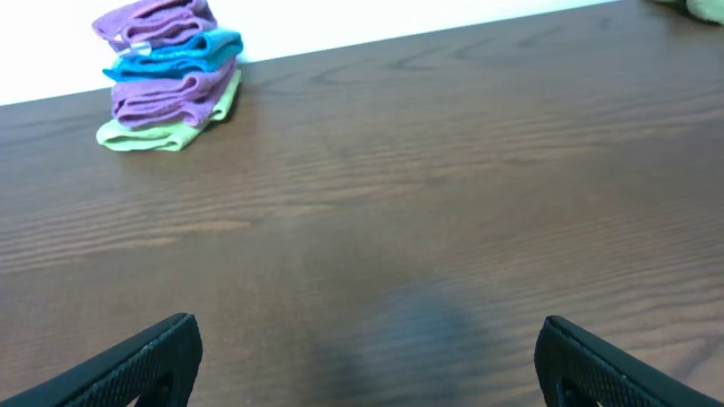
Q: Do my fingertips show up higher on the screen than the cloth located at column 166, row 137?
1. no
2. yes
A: 1.
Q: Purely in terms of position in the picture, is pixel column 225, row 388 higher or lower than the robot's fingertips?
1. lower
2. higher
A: 1.
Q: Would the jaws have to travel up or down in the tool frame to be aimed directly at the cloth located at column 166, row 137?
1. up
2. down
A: 2.
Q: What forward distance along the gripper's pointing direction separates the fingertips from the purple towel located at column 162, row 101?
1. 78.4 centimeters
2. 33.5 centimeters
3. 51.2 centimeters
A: 2.
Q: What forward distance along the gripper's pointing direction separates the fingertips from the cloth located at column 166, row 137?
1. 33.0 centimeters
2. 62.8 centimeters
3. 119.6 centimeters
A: 1.
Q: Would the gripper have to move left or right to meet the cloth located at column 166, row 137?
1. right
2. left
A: 2.
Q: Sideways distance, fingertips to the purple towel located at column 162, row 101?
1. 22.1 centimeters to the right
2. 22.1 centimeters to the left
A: 2.
